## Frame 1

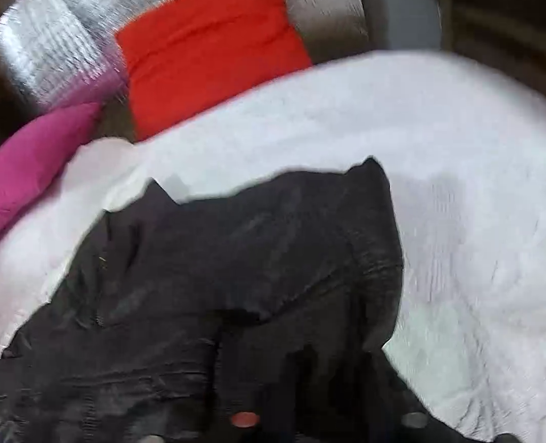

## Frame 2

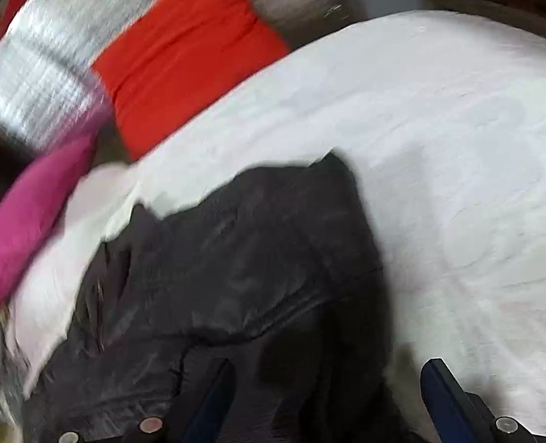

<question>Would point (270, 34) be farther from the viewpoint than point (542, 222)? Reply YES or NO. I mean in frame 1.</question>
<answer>YES</answer>
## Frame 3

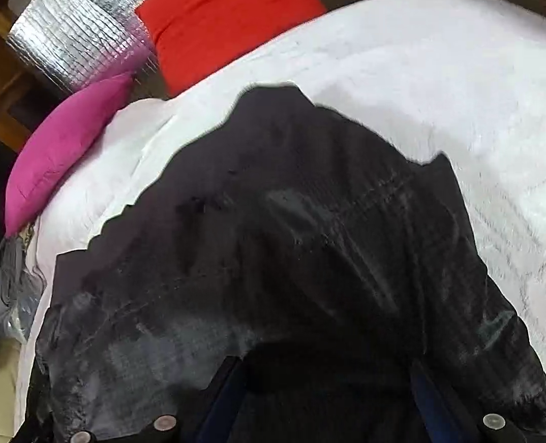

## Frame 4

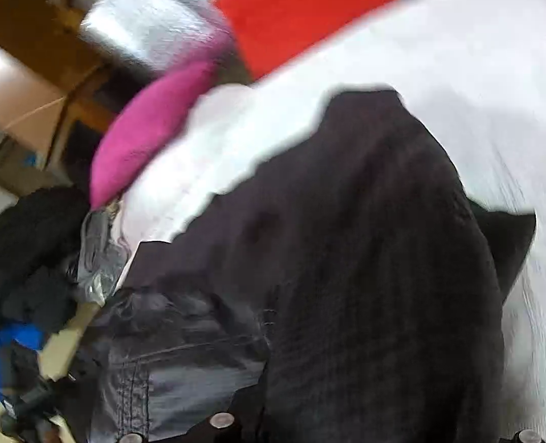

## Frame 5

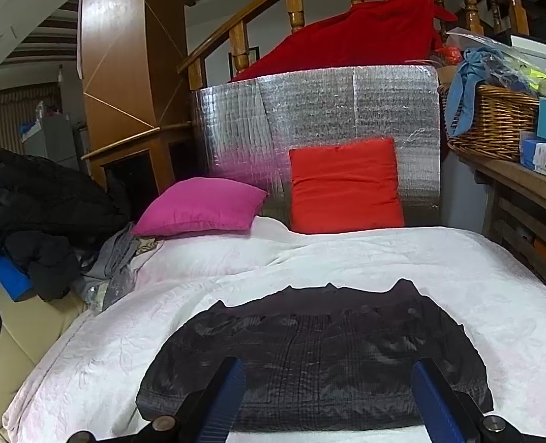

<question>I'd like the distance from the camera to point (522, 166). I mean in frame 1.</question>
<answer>Roughly 21.0 cm.</answer>
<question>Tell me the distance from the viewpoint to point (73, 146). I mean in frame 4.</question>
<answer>95.4 cm or so.</answer>
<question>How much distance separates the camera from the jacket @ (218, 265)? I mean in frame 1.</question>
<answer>I'd estimate 21.2 cm.</answer>
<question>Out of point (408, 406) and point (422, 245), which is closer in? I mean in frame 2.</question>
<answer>Point (408, 406) sits closer.</answer>
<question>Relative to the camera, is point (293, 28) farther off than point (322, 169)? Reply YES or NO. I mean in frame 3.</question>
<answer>YES</answer>
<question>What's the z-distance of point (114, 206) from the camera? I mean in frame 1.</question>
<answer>About 41.8 cm from the camera.</answer>
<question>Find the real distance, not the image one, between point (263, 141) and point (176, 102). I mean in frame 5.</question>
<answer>I'd say 41.7 cm.</answer>
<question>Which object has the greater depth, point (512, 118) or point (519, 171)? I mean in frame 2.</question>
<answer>Farther: point (512, 118)</answer>
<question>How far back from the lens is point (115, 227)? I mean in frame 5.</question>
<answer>The depth is 93.1 cm.</answer>
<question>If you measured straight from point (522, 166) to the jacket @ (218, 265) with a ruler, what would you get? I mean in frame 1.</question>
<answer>Estimated: 26.8 cm.</answer>
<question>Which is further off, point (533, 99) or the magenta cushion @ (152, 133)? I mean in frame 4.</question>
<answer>The more distant is the magenta cushion @ (152, 133).</answer>
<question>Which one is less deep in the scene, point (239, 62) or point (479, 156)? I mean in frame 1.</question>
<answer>Point (479, 156), I think.</answer>
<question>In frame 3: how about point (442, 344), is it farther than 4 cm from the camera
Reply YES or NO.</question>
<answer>YES</answer>
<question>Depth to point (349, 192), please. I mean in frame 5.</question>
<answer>106.5 cm, roughly.</answer>
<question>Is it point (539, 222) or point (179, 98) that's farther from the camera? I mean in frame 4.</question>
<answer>Farther: point (179, 98)</answer>
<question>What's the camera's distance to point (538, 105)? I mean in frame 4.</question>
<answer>Approximately 15.3 cm.</answer>
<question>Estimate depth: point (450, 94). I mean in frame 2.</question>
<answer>I'd say 20.3 cm.</answer>
